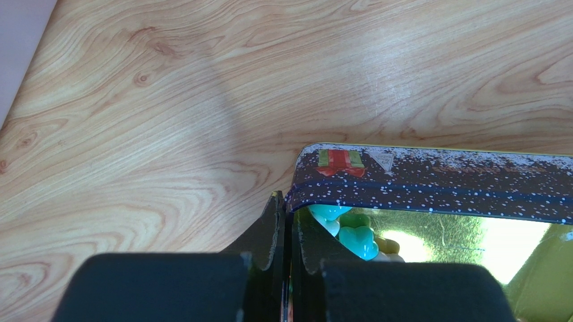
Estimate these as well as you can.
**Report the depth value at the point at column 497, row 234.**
Maybe 16.4 cm.

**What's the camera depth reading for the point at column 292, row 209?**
Estimated at 10.8 cm.

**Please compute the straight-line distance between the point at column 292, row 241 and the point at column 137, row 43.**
Somewhere around 12.5 cm.

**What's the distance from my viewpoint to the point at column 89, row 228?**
Maybe 17.7 cm.

